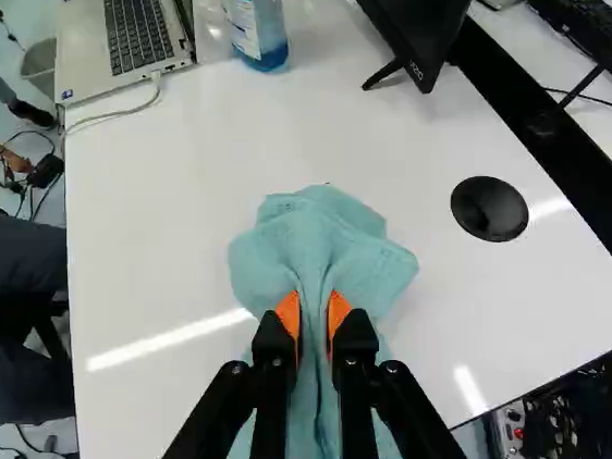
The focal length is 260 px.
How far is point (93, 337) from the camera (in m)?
0.272
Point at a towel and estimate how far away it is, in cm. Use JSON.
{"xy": [369, 271], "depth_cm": 18.9}
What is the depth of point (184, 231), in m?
0.313
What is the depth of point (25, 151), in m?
1.412
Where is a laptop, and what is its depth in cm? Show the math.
Pixel: (141, 34)
Endpoints: (56, 54), (181, 20)
Span in pixels = √((181 - 56)² + (54 - 20)²) = 130 px
Real span ≈ 22.3 cm
Depth = focal length × real span / span in pixels = 260 × 22.3 / 130 = 44.6 cm
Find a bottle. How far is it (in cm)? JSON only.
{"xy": [256, 27], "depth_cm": 34.4}
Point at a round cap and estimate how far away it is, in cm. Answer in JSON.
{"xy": [489, 208], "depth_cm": 30.8}
